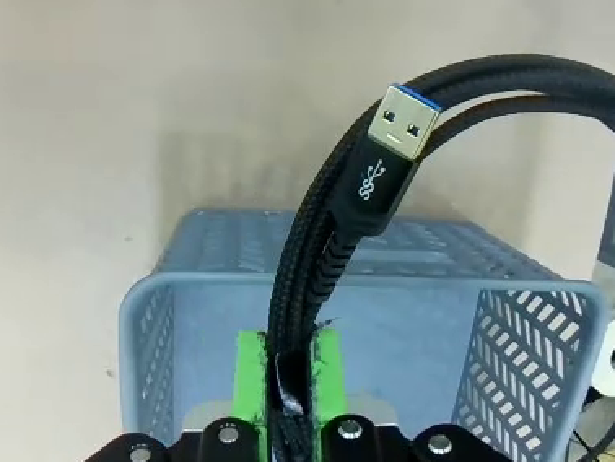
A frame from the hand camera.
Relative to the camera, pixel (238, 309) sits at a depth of 14 in.
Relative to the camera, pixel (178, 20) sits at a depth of 12 in.
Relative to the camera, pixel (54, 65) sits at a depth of 12 in.
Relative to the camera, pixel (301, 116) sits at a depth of 13 in.
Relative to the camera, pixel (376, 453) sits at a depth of 4 in.
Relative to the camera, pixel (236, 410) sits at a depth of 5 in.
